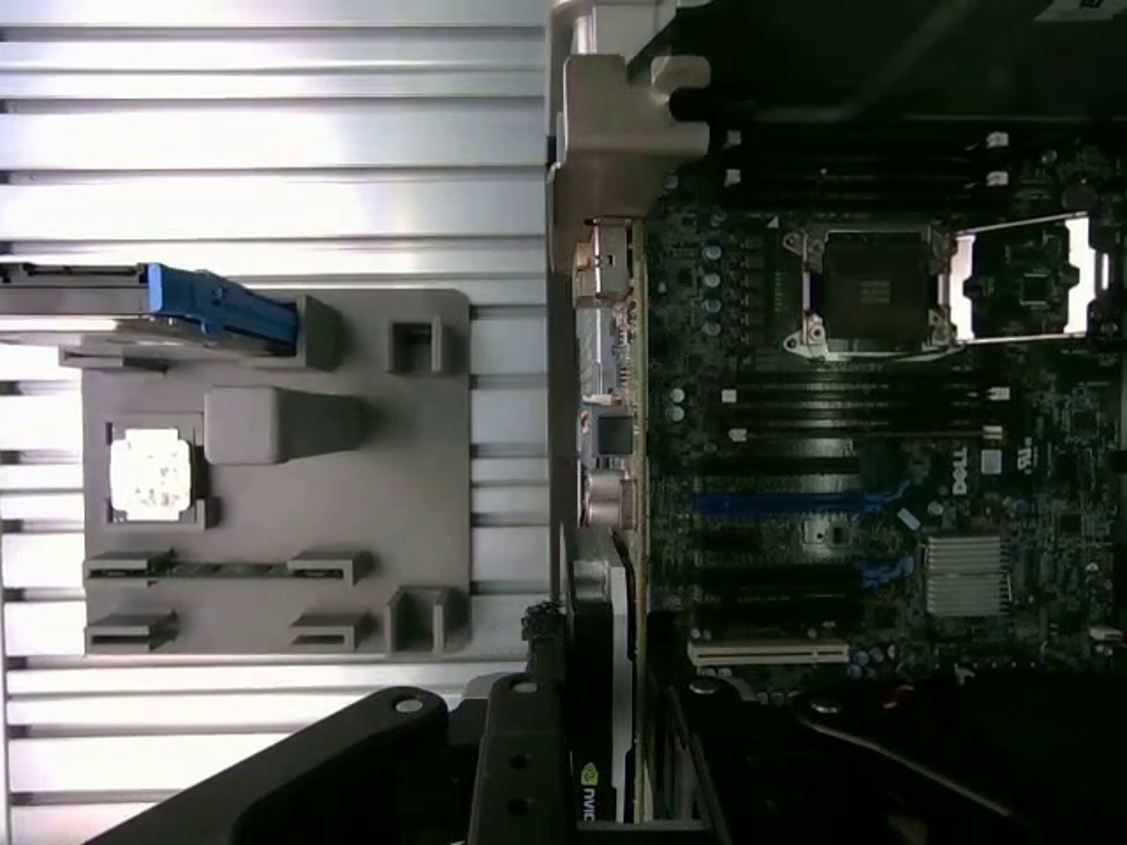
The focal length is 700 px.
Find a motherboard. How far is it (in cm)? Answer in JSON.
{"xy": [877, 344], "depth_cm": 38.1}
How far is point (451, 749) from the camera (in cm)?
9.8
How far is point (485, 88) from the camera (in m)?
0.392
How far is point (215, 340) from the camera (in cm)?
28.7
